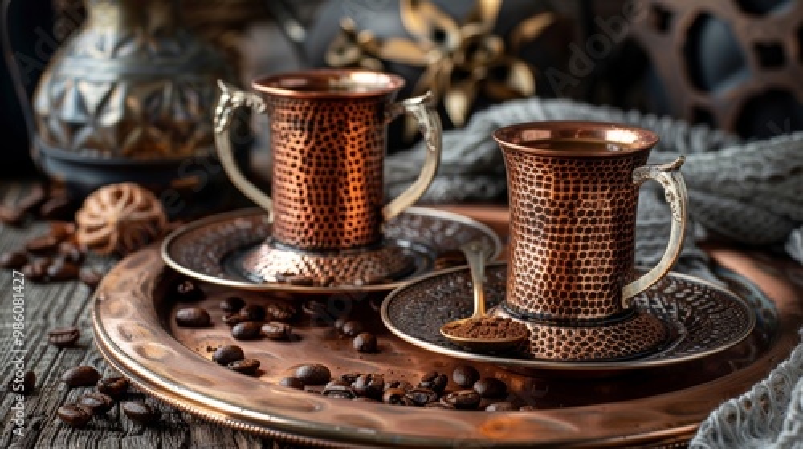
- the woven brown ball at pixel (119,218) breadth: 4 cm.
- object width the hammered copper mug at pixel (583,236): 6 cm.
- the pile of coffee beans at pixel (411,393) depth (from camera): 57 cm.
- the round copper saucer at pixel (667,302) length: 13 cm.
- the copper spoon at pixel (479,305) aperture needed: 3 cm.
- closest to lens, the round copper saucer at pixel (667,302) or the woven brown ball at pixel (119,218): The round copper saucer.
